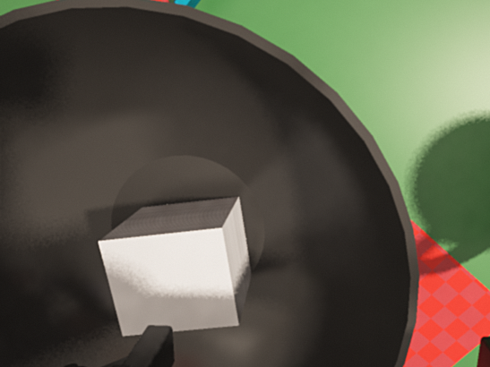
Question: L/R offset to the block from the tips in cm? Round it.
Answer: 6 centimeters left to line up with the block.

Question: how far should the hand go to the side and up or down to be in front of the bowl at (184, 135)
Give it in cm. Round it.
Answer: Translate 6 centimeters left and 7 centimeters up.

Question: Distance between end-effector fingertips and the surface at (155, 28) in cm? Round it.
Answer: That's about 13 centimeters.

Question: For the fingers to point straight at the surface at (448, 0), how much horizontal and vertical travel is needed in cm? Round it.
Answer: 6 centimeters right and 13 centimeters up should do it.

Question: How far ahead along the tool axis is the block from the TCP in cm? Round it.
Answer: Around 2 centimeters forward.

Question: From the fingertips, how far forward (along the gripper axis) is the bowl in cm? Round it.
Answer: 6 centimeters.

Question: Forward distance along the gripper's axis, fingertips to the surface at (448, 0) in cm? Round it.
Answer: About 7 centimeters along the axis.

